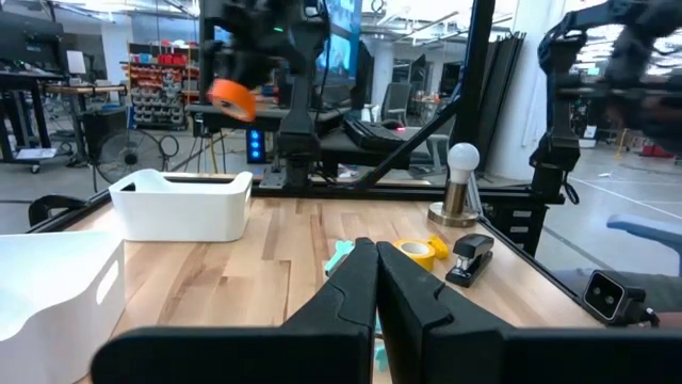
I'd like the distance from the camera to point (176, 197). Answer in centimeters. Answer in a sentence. In camera coordinates, point (176, 197) has a depth of 40.1 centimeters.
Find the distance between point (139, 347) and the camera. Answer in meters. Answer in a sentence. From the viewpoint of this photo, point (139, 347) is 0.035 meters away.
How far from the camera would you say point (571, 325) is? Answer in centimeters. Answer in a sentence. The range from the camera to point (571, 325) is 32.0 centimeters.
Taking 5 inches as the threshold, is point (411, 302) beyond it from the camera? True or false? false
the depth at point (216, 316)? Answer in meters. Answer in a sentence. Seen from the camera, point (216, 316) lies at a depth of 0.297 meters.
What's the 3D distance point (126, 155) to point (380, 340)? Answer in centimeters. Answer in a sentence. Going straight from point (126, 155) to point (380, 340) covers 332.2 centimeters.
